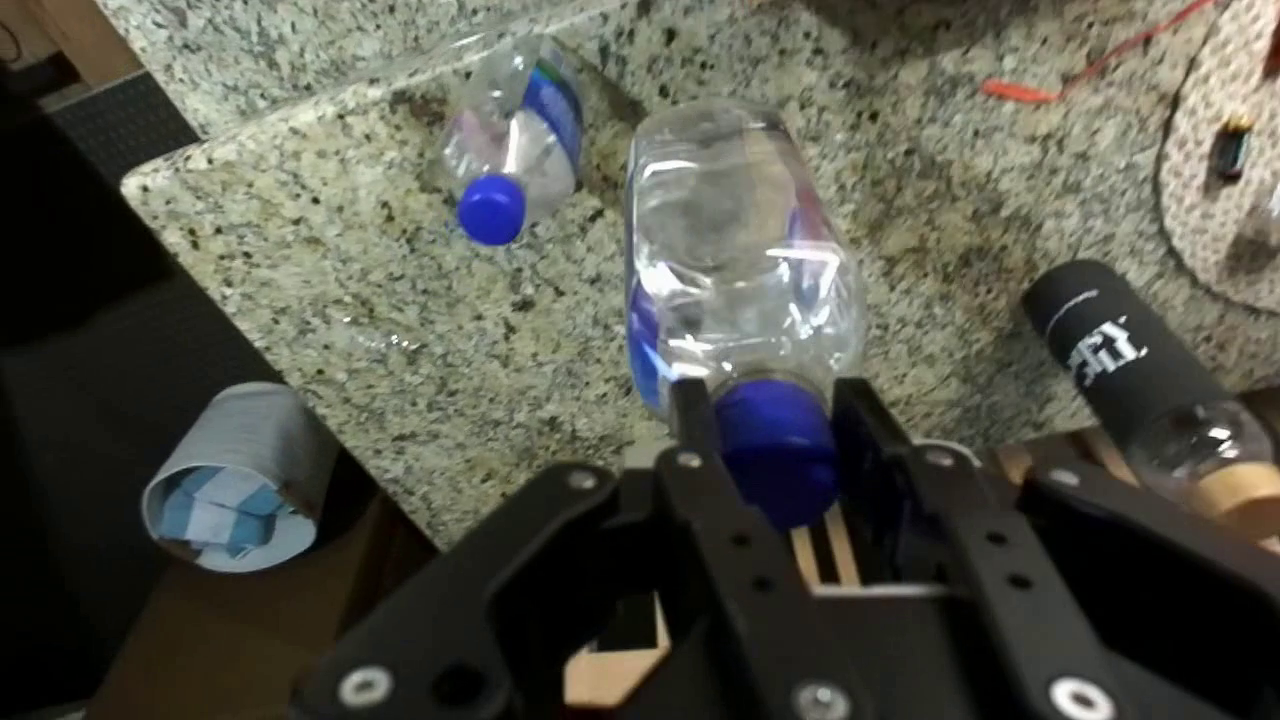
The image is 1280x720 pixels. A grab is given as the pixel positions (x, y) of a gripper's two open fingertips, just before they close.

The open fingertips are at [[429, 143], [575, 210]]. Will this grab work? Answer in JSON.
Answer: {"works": true}

